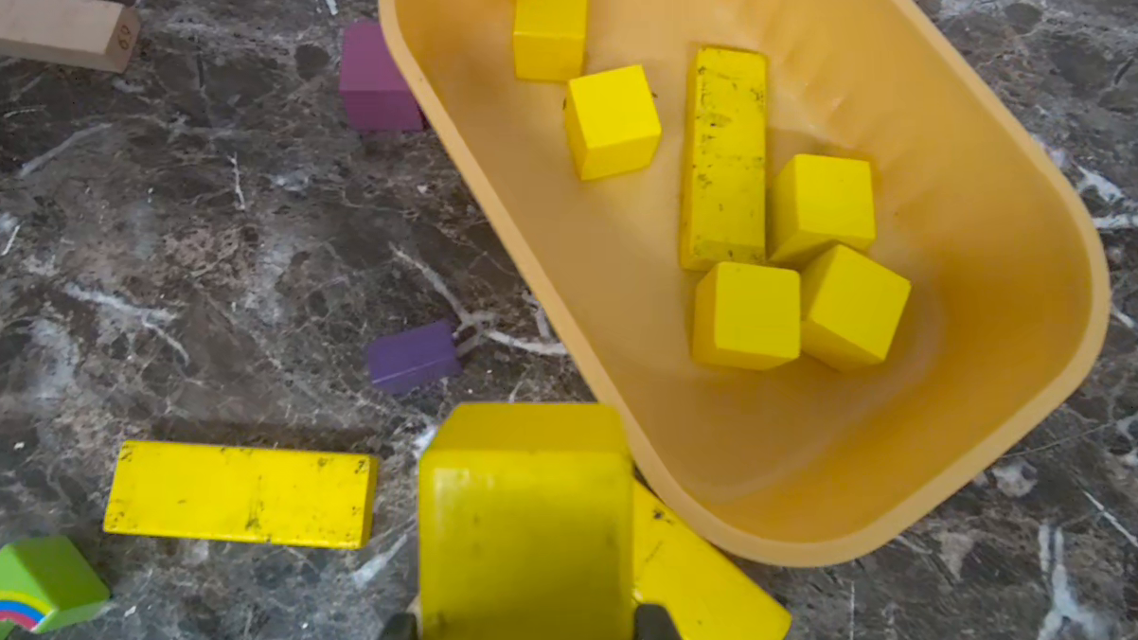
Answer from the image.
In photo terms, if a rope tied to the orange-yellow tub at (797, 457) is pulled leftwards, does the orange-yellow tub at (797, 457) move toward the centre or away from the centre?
Toward the centre.
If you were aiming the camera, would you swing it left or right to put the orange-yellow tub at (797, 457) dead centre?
Right.
